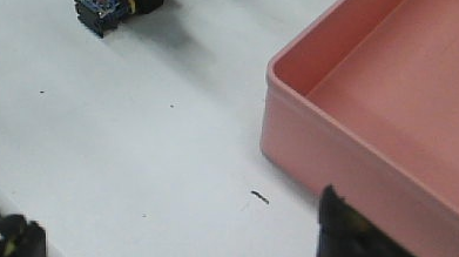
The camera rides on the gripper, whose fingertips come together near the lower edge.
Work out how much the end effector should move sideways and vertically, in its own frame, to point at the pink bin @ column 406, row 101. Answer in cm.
19.0 cm to the right, then 10.1 cm down

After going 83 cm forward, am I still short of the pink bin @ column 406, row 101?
no

